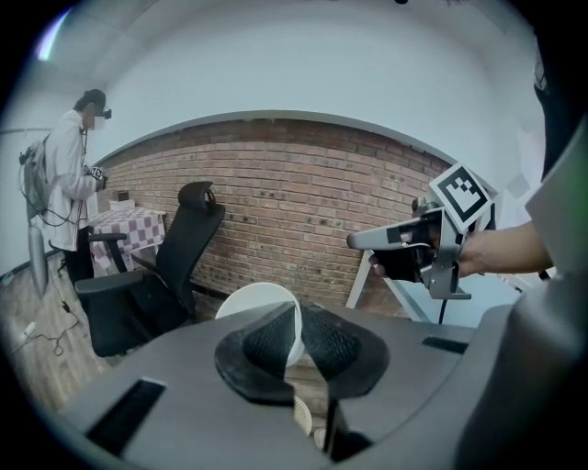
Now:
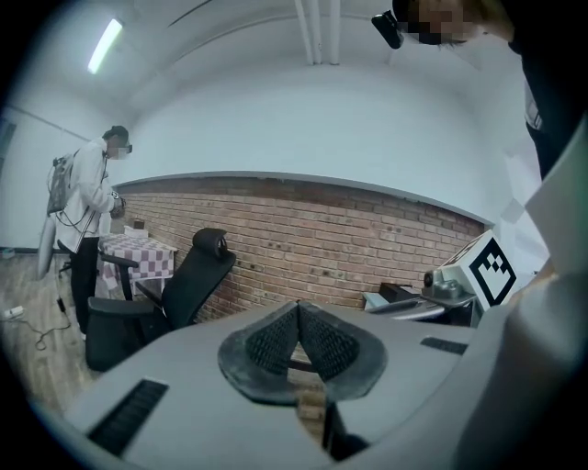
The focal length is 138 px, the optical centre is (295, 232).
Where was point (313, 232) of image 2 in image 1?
[309, 178]
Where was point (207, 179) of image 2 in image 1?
[186, 131]
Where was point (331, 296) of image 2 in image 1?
[328, 245]
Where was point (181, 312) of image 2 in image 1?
[175, 276]
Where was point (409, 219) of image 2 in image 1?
[413, 169]
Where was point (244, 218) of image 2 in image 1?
[232, 167]
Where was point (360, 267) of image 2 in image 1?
[359, 216]
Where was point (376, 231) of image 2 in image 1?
[377, 178]
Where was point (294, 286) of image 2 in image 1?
[290, 237]
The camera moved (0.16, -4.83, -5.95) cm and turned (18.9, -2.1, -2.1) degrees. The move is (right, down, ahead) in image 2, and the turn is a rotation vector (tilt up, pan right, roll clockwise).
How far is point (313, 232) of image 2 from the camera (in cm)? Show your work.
In image 1: (309, 178)
Lens distortion: small
Without the rotation = (309, 178) rotated by (-18.9, 2.1, 2.1) degrees = (314, 227)
Disparity in y = 227 − 232 = -5 px, too small to triangulate
Estimated depth ≈ 90.7 cm
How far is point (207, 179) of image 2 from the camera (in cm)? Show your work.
In image 1: (186, 131)
Lens distortion: too large to triangulate
Estimated depth ≈ 106.5 cm
